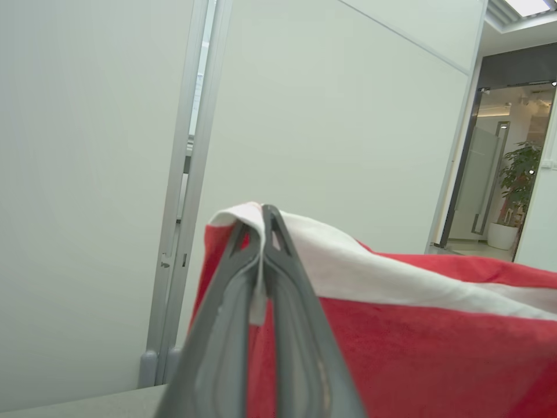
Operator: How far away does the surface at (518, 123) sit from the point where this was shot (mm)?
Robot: About 3544 mm.
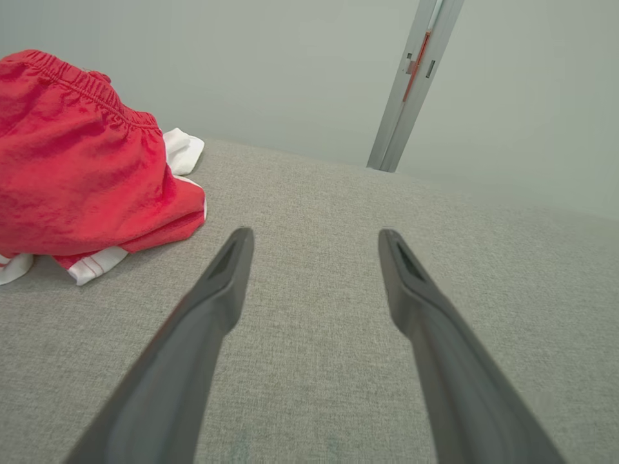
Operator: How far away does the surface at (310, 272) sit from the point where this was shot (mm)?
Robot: About 259 mm.
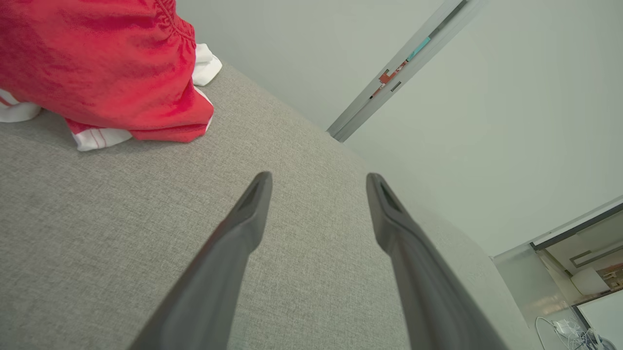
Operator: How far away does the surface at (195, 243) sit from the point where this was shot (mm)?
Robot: About 181 mm.
